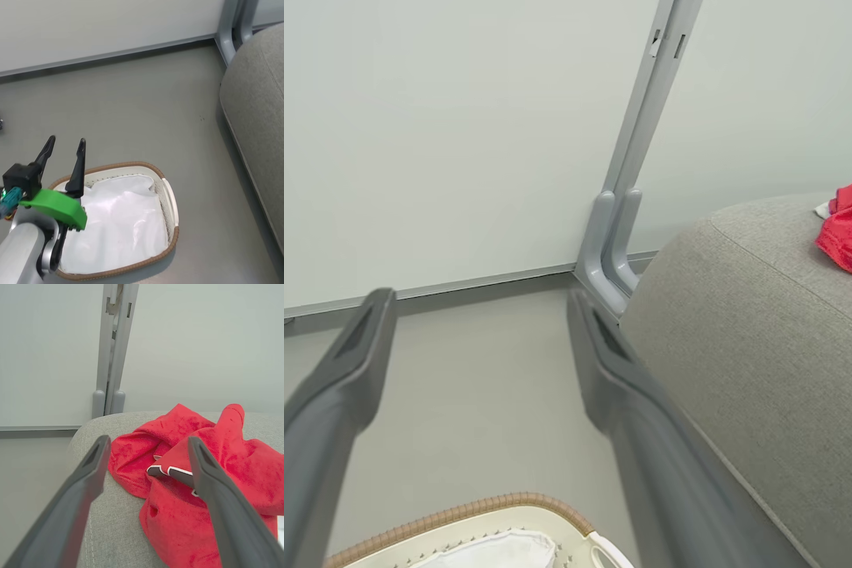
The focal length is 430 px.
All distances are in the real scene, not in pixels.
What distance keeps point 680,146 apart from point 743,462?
558 mm

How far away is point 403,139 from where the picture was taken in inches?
21.18

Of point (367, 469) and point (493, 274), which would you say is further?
point (493, 274)

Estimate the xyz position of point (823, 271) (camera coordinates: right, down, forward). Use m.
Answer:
(0.259, -0.013, 0.502)

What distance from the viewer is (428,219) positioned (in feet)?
2.08

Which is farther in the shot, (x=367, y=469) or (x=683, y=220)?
(x=683, y=220)

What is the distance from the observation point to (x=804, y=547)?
488 millimetres

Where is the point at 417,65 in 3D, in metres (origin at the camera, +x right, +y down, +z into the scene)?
(-0.181, -0.272, 0.496)

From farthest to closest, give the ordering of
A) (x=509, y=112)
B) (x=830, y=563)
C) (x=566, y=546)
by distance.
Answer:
1. (x=509, y=112)
2. (x=830, y=563)
3. (x=566, y=546)

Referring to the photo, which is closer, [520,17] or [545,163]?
[520,17]

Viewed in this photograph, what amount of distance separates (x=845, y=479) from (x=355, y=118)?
646 millimetres

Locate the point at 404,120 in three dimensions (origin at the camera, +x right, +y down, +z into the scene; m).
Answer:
(-0.209, -0.217, 0.524)

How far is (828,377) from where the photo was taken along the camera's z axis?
0.46m

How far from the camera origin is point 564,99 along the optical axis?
649 mm

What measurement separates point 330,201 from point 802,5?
84.9 centimetres

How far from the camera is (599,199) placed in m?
0.81

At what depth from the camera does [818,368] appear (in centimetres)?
46.4

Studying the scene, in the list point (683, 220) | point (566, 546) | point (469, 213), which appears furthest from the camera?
point (683, 220)

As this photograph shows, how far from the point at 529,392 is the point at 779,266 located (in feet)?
1.26

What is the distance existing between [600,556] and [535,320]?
47.8cm

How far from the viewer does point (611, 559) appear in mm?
377

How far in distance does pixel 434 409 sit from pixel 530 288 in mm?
359

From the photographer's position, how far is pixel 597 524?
56.1 centimetres
